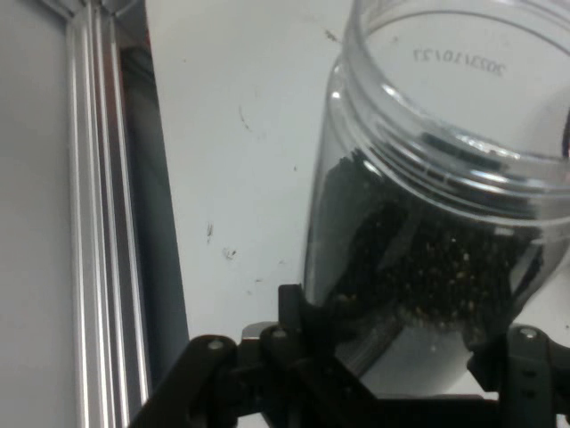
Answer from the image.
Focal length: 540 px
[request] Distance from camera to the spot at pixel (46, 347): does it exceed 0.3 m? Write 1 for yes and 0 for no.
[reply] 1
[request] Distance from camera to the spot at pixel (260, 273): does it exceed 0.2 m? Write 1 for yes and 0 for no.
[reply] 1
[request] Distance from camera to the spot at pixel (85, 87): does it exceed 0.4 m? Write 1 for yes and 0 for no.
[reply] 1
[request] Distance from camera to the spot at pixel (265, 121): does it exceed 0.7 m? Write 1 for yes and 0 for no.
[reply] 0
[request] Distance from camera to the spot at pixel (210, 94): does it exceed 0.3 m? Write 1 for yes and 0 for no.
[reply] 1
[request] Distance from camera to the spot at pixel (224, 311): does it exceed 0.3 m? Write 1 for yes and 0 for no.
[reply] 1
